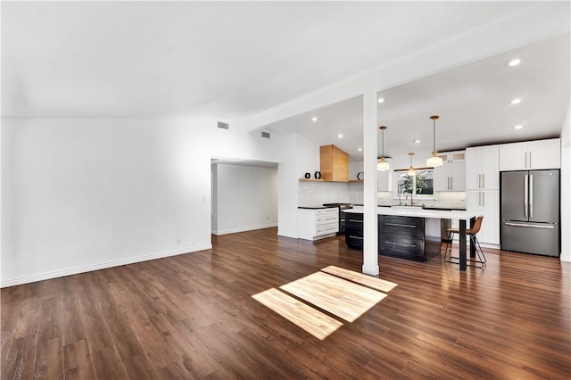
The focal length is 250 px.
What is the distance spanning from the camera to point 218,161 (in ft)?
23.2

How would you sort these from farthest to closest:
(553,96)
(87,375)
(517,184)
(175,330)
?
(517,184), (553,96), (175,330), (87,375)

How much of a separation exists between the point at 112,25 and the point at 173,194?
148 inches

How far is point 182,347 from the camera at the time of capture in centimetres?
214

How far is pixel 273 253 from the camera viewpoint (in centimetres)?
529

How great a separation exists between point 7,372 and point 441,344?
3.39m

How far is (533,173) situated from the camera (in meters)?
5.12

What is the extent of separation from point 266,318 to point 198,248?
3.42 m

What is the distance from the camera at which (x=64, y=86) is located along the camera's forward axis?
2.74 meters

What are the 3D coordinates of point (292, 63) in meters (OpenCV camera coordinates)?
(0.08, -1.60, 3.20)

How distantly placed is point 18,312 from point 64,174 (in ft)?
6.89

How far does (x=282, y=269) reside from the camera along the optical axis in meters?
4.21

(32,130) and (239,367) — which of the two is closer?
(239,367)

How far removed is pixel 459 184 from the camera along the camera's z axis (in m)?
6.44

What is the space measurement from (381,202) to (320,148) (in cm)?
266

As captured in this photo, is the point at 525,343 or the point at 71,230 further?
the point at 71,230

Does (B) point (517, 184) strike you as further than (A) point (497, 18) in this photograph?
Yes

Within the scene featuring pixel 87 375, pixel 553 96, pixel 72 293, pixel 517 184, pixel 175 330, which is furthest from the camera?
pixel 517 184

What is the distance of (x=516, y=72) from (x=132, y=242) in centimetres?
667

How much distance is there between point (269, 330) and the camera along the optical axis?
239cm

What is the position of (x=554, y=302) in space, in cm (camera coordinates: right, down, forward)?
(312, 131, 292)

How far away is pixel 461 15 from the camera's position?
2.48m

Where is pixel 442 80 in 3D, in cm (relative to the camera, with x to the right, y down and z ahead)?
(236, -164, 377)
